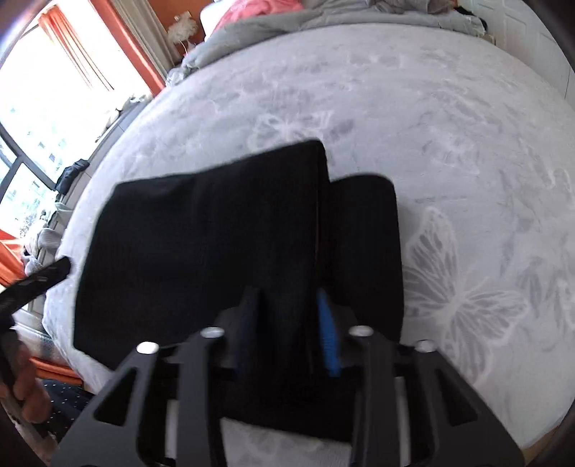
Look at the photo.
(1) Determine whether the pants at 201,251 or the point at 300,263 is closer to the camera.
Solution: point at 300,263
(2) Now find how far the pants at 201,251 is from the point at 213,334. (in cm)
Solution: 9.3
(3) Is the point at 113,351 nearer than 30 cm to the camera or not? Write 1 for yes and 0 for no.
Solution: 1
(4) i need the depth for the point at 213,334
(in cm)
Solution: 7.5
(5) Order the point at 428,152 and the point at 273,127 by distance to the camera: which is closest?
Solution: point at 428,152
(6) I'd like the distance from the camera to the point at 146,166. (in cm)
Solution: 33.2
